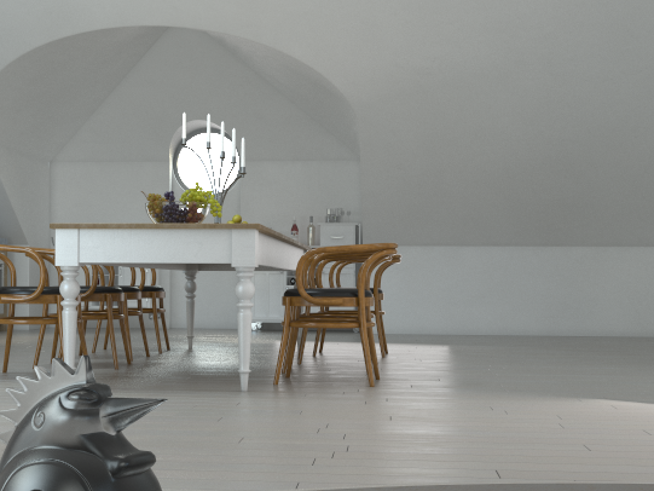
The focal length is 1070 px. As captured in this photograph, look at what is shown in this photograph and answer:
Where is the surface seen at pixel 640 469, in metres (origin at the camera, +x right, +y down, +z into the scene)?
(0.88, 0.63, 3.04)

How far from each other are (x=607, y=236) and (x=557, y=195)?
836 mm

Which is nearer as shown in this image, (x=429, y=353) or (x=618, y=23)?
(x=429, y=353)

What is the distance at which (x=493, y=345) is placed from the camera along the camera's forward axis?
30.1ft

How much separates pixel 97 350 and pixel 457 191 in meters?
4.03

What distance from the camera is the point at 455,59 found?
910 cm

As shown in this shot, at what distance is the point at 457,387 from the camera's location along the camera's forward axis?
17.7ft

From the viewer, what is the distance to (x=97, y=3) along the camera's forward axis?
28.7ft

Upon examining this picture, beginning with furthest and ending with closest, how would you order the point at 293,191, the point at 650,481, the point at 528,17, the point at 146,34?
the point at 293,191 → the point at 146,34 → the point at 528,17 → the point at 650,481

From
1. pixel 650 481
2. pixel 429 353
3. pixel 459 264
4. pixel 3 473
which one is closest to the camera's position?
pixel 3 473

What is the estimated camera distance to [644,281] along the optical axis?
35.9ft

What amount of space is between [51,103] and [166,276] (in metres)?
2.39

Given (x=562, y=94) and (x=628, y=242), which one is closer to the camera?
(x=562, y=94)

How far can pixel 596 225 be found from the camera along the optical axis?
35.2ft

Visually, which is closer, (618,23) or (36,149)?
(618,23)

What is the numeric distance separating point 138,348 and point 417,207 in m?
3.54

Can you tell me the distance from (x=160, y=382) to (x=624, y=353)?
4143mm

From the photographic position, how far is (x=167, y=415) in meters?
4.14

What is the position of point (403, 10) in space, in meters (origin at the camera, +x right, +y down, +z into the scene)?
(0.61, -1.88, 8.71)

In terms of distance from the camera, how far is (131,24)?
29.2 ft

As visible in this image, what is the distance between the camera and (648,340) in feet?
33.6

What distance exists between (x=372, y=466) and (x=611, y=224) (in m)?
8.15

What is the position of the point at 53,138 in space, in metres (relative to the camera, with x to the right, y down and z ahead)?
(-2.95, -1.15, 11.46)
